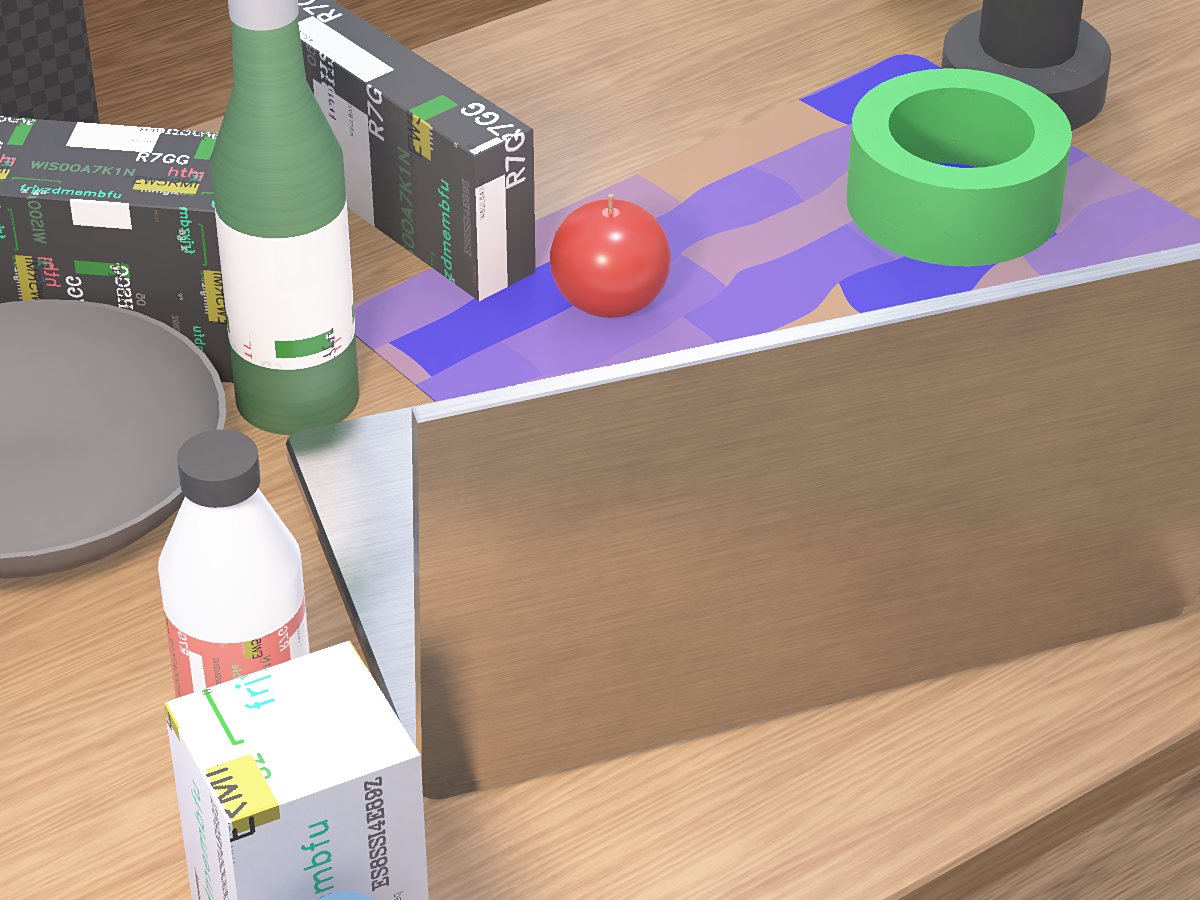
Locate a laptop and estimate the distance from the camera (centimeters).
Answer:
(769, 518), 105.2 centimeters

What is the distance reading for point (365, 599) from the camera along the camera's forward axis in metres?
1.189

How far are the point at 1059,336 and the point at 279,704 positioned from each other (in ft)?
1.064

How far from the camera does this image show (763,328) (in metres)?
1.360

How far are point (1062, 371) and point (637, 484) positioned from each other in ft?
0.569

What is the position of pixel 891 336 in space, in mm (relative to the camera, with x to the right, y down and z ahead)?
(107, -42, 1000)

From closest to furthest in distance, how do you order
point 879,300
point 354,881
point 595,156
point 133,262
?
point 354,881
point 133,262
point 879,300
point 595,156

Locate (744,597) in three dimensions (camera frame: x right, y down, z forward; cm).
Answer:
(5.8, 5.9, 108.3)

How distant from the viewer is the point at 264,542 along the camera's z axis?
1.025 m

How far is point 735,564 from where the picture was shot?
106.6 centimetres

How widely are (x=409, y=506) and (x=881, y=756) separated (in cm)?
25.0

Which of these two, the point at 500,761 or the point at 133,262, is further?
the point at 133,262

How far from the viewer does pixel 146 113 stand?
9.290 feet

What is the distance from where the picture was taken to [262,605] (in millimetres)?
1030

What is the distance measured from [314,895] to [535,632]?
0.142m

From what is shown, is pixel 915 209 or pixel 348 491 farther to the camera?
pixel 915 209

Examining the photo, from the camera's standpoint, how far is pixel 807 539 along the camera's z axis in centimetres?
107.0

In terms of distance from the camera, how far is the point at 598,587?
104.8 centimetres

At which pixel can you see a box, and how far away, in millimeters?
[423, 152], 1354 millimeters
